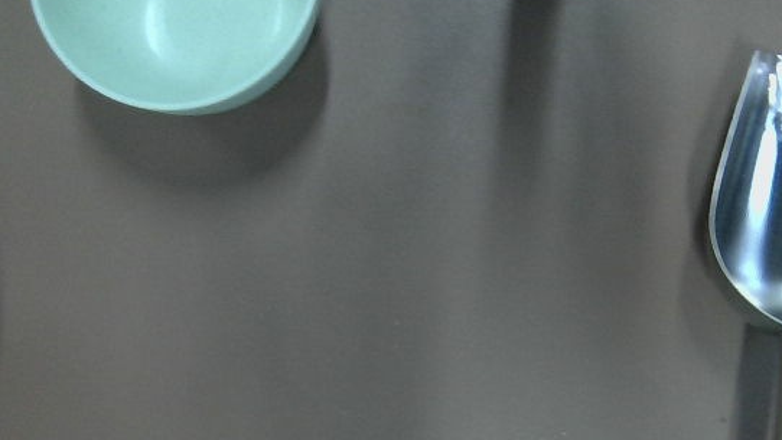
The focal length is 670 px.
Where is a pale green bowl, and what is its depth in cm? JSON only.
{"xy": [169, 33], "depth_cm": 34.7}
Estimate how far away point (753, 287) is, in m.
0.31
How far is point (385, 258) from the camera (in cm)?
34.6
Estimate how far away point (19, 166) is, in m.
0.36
